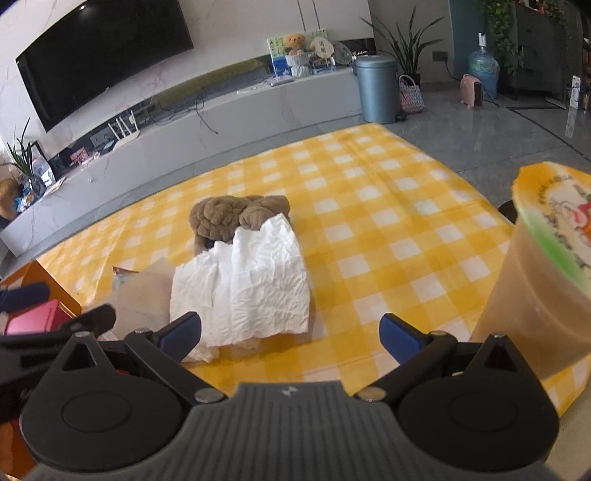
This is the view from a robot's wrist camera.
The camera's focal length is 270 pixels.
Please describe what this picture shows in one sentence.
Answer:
A black gripper with blue-tipped fingers faces a surface covered in yellow and white checked cloth, on which crumpled white material and a fuzzy brown item rest, with a wall-mounted television and potted plants in the room beyond.
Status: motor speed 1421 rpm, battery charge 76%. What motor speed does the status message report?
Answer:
1421 rpm
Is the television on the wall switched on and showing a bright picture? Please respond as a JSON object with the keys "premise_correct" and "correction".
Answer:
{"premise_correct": false, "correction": "The television screen is dark and shows no bright picture."}
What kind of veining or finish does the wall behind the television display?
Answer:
A marble-like veined finish
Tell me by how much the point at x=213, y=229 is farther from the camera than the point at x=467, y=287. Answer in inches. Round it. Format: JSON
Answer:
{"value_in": 4}
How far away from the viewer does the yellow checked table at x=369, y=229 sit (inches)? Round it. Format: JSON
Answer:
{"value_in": 12}
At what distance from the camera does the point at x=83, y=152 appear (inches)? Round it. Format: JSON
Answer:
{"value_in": 58}
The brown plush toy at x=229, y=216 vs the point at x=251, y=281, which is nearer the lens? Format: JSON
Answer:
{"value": "point at x=251, y=281"}
